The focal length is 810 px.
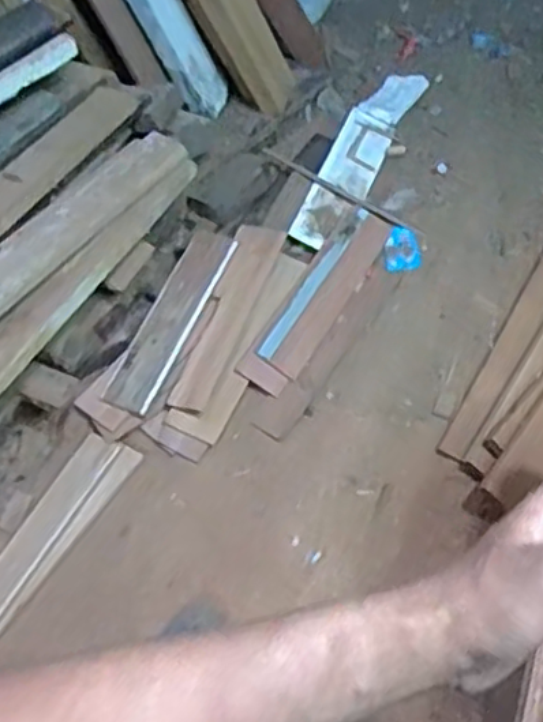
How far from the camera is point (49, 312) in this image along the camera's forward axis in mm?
1447

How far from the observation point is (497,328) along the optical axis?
168.4 centimetres

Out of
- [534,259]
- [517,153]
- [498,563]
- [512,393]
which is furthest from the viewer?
[517,153]

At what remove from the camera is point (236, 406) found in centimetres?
165.6

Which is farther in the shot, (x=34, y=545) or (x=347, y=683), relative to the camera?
(x=34, y=545)

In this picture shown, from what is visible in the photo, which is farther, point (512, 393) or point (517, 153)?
point (517, 153)

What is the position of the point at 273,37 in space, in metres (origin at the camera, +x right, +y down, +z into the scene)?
(0.008, -0.814, 2.011)

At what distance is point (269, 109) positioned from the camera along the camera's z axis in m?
1.986

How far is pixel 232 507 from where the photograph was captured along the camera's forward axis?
1.588 m

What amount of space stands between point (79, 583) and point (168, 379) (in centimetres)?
42.1

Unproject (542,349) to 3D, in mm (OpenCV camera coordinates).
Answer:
(561, -24, 1616)

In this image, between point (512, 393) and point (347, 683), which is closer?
point (347, 683)

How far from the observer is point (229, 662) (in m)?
0.370

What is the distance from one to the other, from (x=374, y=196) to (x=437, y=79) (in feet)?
1.640

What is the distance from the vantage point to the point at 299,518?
5.049 ft

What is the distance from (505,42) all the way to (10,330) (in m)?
1.628

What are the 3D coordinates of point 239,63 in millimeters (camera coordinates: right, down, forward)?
(-74, -726, 1959)

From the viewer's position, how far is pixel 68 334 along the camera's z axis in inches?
60.63

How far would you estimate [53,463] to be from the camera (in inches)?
65.31

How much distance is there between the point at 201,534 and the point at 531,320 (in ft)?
2.656

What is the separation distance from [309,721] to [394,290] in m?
1.480

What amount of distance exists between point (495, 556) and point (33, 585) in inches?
53.71

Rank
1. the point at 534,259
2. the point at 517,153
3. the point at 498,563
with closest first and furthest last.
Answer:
the point at 498,563 < the point at 534,259 < the point at 517,153
